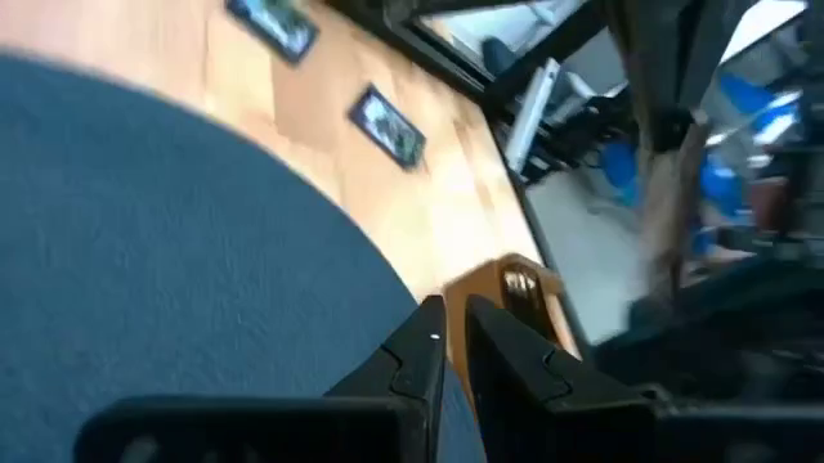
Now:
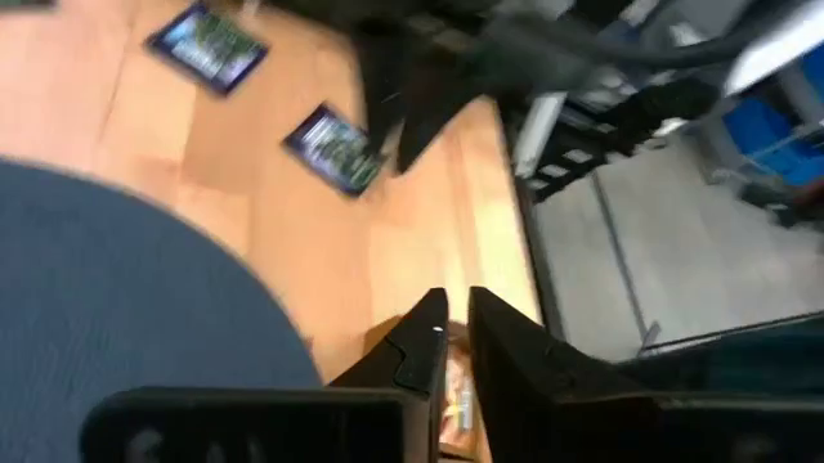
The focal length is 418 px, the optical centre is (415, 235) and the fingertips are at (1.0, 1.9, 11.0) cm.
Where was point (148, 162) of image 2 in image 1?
[249, 113]
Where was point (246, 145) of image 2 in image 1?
[320, 111]
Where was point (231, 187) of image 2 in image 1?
[317, 145]
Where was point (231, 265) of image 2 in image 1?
[334, 214]
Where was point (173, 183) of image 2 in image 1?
[273, 134]
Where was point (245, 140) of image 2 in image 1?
[318, 107]
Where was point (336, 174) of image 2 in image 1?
[392, 147]
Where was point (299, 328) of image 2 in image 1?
[396, 271]
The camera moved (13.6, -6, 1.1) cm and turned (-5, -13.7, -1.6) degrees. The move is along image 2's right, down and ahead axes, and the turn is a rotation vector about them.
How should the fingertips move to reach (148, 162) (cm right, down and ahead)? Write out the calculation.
In image 1: (249, 113)
Lens distortion: small
Corrected for the turn = (249, 113) rotated by (5, 13.7, 1.6) degrees = (357, 78)
Disparity in x = 357 − 148 = 209 px
Pixels from centre = 357 − 415 = -58 px
Depth = (focal length × move right − pixels from centre × move ahead) ÷ disparity = (418 × 13.6 − (-58) × 1.1) ÷ 209 = (5684.8 − (-63.8)) ÷ 209 = 5748.6 ÷ 209 = 27.5 cm
Right of the camera ≈ -17.8 cm
Down from the camera ≈ -4.9 cm
Offset = (right, down, depth) − fingertips = (-17.8, -4.9, 27.5) − (1.0, 1.9, 11.0) = (-18.8, -6.8, 16.5) cm
Would the fingertips close on that exact spot? no
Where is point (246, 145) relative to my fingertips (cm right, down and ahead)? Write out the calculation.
In image 1: (320, 111)
Lens distortion: small
Corrected for the turn = (320, 111) rotated by (5, 13.7, 1.6) degrees = (424, 72)
Disparity in x = 424 − 246 = 178 px
Pixels from centre = 424 − 415 = 9 px
Depth = (focal length × move right − pixels from centre × move ahead) ÷ disparity = (418 × 13.6 − 9 × 1.1) ÷ 178 = (5684.8 − 9.9) ÷ 178 = 5674.9 ÷ 178 = 31.9 cm
Right of the camera = (x − centre x) × depth ÷ focal length = (246 − 415) × 31.9 ÷ 418 = -12.9 cm
Down from the camera = (y − centre y) × depth ÷ focal length = (145 − 235) × 31.9 ÷ 418 = -6.9 cm
Offset = (right, down, depth) − fingertips = (-12.9, -6.9, 31.9) − (1.0, 1.9, 11.0) = (-13.9, -8.8, 20.9) cm
Would the fingertips close on that exact spot? no
